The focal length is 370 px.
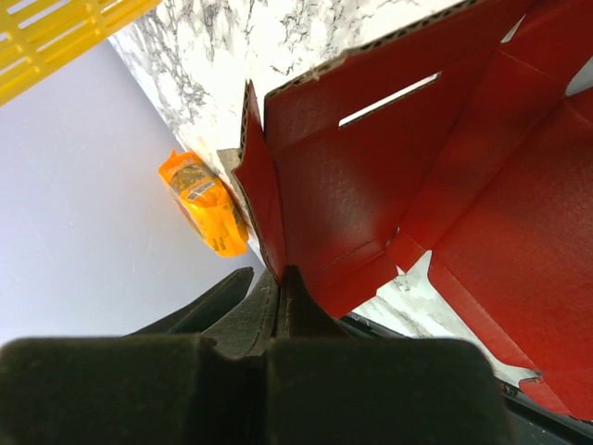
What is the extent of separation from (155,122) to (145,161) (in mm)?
81

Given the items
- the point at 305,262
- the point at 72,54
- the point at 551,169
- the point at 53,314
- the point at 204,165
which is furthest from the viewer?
the point at 53,314

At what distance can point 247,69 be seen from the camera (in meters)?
0.26

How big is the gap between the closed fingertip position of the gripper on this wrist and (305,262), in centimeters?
2.3

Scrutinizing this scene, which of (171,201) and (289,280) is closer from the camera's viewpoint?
(289,280)

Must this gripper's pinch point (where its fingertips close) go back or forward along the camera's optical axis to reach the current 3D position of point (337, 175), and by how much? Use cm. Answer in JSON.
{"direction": "back", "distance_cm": 2.4}

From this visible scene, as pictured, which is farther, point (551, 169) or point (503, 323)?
point (503, 323)

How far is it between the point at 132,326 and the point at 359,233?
2.187 feet

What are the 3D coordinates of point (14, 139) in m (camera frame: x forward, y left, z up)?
(0.644, 0.510, 0.152)

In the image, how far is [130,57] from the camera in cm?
59.4

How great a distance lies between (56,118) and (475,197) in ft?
2.48

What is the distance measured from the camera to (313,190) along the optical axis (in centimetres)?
12.5

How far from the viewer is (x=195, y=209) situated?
22.06 inches

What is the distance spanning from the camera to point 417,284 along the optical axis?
0.25 metres

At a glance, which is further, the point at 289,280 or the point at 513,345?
the point at 513,345

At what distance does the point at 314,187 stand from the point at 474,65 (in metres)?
0.06

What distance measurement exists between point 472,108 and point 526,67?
23mm

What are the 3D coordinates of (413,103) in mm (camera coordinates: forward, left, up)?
(113, -36, 38)

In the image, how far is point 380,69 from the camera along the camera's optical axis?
0.09 metres

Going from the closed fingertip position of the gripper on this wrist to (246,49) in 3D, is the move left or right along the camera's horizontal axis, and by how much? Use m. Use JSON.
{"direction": "left", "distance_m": 0.029}

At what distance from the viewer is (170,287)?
732 mm

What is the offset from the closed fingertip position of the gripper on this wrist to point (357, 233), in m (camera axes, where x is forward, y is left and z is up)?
(0.028, -0.034, 0.015)

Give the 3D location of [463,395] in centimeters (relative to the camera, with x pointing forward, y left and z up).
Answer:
(3.0, -1.4, -1.4)

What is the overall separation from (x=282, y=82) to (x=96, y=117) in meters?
0.60

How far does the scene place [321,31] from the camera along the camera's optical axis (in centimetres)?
17.2

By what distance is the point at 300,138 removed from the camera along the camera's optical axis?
0.328 ft

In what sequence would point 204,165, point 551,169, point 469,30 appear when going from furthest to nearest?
1. point 204,165
2. point 551,169
3. point 469,30
